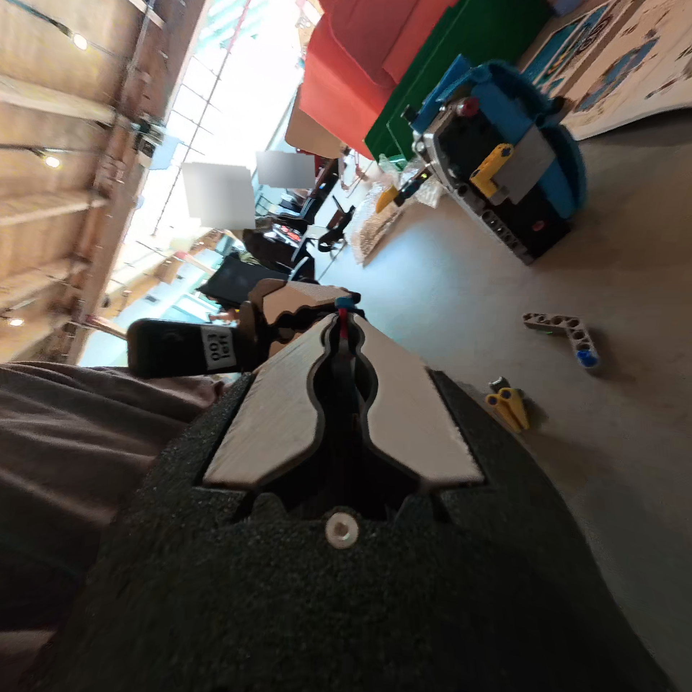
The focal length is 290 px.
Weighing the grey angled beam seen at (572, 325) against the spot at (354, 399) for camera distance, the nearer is the grey angled beam seen at (572, 325).
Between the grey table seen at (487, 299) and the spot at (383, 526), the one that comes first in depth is the spot at (383, 526).
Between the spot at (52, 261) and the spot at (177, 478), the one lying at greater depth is the spot at (52, 261).
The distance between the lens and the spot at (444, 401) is 84mm.
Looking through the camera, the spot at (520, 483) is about 63mm away.
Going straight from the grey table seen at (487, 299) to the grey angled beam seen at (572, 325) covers 75mm.
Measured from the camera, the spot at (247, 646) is 40mm away.
